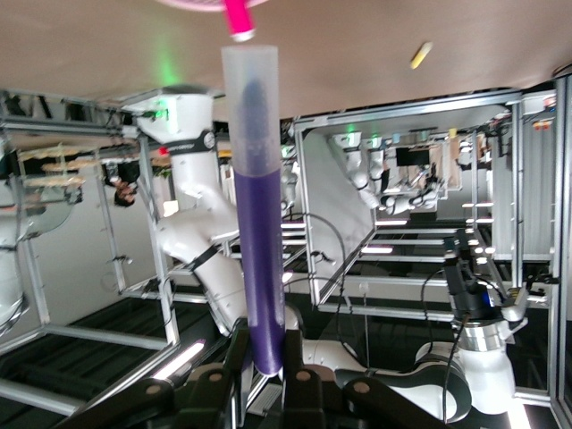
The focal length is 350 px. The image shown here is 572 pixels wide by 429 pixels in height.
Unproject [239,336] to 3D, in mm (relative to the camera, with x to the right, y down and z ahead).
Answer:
(-22, 52, 151)

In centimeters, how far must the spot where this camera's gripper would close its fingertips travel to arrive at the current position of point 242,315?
69.0

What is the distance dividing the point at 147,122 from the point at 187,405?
2.859 ft

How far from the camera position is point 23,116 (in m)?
1.22

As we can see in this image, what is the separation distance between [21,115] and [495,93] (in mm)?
1981

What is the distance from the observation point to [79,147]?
159.6cm

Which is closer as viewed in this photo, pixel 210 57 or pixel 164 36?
pixel 164 36

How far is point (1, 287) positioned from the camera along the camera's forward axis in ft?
4.08

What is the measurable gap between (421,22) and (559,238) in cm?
106.7

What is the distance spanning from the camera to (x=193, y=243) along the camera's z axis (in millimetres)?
837

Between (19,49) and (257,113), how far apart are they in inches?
22.80

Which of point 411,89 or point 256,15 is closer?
point 256,15

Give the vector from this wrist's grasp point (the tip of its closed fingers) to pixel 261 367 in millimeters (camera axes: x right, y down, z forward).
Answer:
(-1, -1, -23)

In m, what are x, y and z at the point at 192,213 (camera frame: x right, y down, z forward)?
(-0.246, -0.013, 0.885)

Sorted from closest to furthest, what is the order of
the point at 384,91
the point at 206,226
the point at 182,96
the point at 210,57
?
the point at 210,57
the point at 182,96
the point at 206,226
the point at 384,91

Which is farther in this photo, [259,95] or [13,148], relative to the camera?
[13,148]

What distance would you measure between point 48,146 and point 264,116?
1.79 meters

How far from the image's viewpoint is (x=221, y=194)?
92.5cm

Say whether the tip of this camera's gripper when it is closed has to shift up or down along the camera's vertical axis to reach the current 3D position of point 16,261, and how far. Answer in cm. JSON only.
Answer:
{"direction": "down", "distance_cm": 10.2}

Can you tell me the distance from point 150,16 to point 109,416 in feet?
1.53

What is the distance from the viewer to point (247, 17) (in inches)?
8.51

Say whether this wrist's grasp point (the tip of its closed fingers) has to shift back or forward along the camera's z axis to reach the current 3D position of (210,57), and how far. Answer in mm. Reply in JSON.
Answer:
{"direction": "forward", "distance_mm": 438}

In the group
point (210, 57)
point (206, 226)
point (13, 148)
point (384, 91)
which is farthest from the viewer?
point (13, 148)

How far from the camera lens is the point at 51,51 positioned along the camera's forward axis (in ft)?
1.64

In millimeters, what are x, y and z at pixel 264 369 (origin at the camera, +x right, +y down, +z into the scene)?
(-10, 61, 140)

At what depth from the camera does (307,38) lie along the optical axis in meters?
0.56

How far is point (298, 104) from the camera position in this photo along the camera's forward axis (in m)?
1.14
